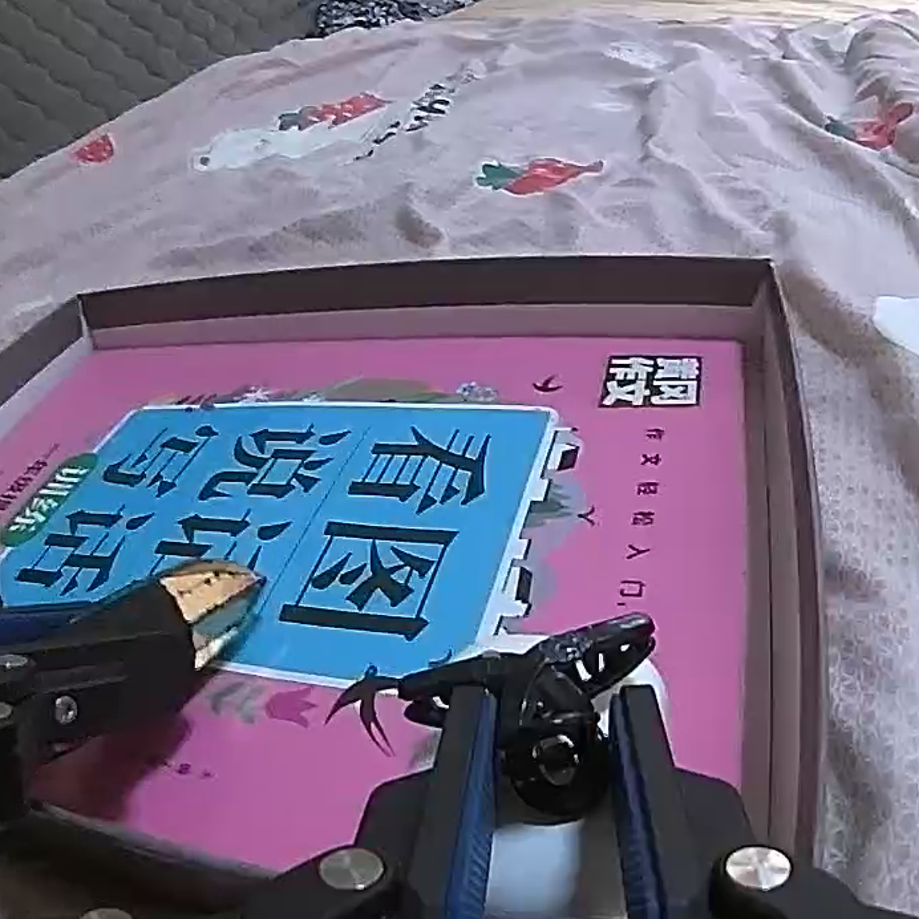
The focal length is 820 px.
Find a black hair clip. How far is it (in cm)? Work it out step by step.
Position in the image: (554, 749)
Edge pixels: (488, 652), (520, 797)
Size in pixels = √((520 − 488)² + (797 − 652)²) = 148 px
Physical size ≈ 2.3 cm
Distance = focal length × physical size ÷ size in pixels = 820 × 2.3 ÷ 148 = 12.7 cm
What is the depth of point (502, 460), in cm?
23.3
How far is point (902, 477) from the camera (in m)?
0.218
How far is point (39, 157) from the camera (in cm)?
72.6
